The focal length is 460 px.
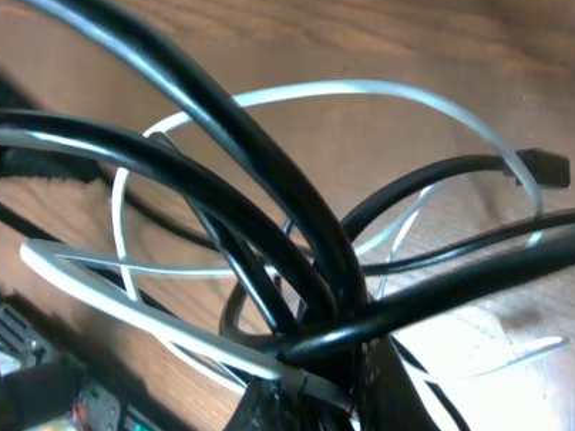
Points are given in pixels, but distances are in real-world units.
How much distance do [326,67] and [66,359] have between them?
441 mm

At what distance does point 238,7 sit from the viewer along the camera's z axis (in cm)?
43.3

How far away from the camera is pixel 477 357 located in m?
0.304

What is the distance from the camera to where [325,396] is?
71mm

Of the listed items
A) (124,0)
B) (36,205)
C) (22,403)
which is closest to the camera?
(22,403)

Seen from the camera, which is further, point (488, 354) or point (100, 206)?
point (100, 206)

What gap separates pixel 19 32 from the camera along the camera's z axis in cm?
67.1

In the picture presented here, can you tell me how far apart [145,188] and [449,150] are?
327 mm

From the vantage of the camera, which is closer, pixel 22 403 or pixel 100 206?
pixel 22 403

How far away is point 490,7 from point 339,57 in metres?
0.118

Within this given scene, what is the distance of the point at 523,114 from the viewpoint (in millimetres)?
289

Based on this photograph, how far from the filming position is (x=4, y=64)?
2.271 ft

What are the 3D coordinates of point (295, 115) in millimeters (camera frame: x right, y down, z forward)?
(7, -85, 394)

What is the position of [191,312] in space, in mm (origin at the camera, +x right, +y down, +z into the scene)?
(-94, 95, 464)

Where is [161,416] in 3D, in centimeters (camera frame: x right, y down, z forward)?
(-12.8, 20.6, 48.3)

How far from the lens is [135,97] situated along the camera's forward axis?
51.8 cm

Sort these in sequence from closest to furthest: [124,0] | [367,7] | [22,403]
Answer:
1. [367,7]
2. [22,403]
3. [124,0]

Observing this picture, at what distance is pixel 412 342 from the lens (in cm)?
33.1

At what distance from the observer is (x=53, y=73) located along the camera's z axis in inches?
24.31

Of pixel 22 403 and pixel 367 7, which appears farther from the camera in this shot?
pixel 22 403

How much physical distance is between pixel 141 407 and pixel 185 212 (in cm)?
20.8

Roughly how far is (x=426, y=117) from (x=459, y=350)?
16.6cm

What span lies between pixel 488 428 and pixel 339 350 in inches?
11.01
